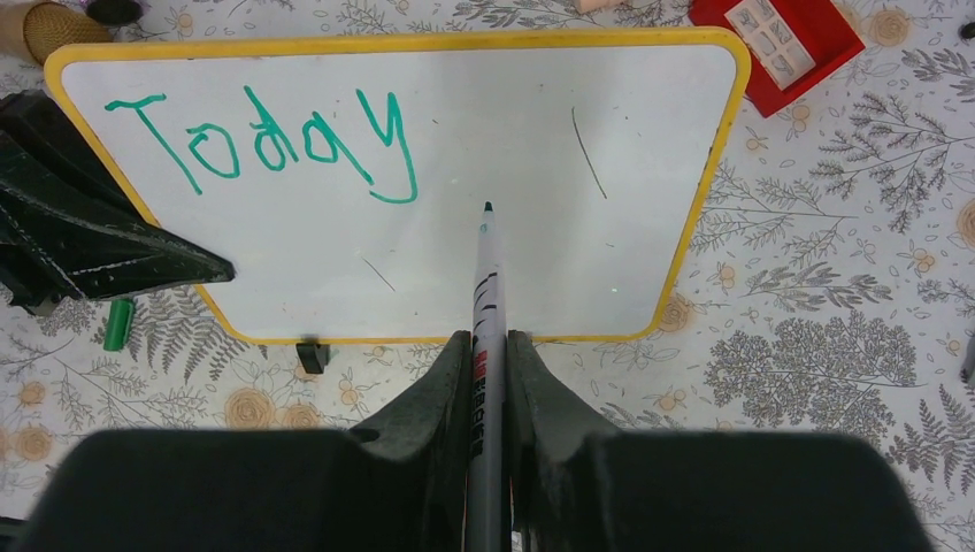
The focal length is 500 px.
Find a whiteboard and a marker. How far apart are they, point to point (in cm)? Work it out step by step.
Whiteboard: pixel (316, 154), depth ≈ 23.9 cm
Marker: pixel (485, 529), depth ≈ 9.0 cm
Gap across the image ≈ 13.5 cm
Depth gap = 23.9 − 9.0 = 14.9 cm
Straight-line distance = √(gap across the image² + depth gap²) = √(13.5² + 14.9²) = 20.1 cm
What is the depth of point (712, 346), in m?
0.371
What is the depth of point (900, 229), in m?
0.365
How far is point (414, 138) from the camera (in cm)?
23.3
